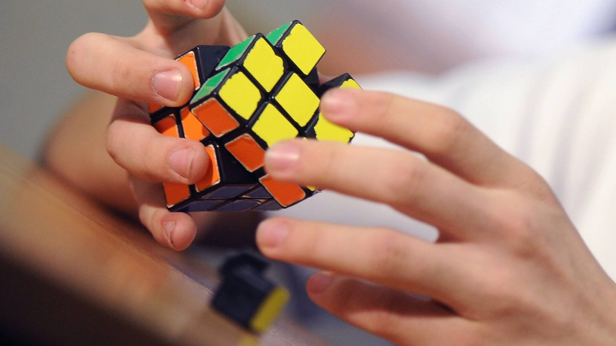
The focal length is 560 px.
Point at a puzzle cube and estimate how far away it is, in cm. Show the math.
Location: (249, 118)
Edge pixels: (194, 210), (303, 26)
Apparent span = √((303 - 194)² + (210 - 26)²) = 214 px
Physical span ≈ 8.0 cm
Depth = focal length · physical span / apparent span = 560 · 8.0 / 214 = 20.9 cm
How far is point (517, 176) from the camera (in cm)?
17.7
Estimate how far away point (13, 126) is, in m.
0.287
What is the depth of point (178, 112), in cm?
21.8
